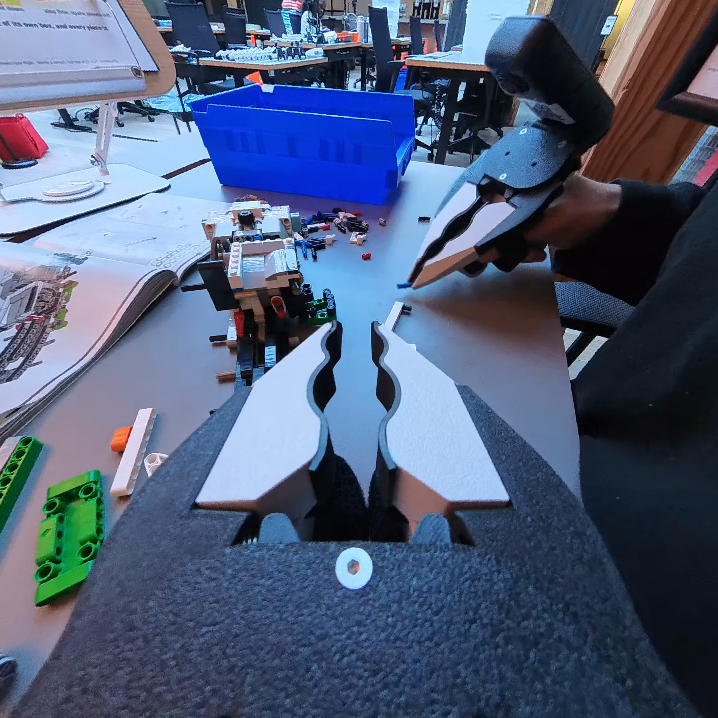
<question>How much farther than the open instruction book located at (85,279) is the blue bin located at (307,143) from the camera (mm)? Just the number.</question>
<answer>140</answer>
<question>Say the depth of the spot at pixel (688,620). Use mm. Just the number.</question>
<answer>119</answer>
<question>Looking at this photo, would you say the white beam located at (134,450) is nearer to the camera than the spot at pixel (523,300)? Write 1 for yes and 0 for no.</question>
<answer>1</answer>
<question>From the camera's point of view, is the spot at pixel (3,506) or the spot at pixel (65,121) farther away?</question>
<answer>spot at pixel (65,121)</answer>
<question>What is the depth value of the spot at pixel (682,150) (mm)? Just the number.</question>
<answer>565</answer>
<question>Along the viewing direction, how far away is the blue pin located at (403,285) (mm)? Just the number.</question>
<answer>294</answer>
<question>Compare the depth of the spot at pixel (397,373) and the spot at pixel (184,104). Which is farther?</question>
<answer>spot at pixel (184,104)</answer>
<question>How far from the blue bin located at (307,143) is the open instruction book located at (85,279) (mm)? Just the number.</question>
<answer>310</answer>
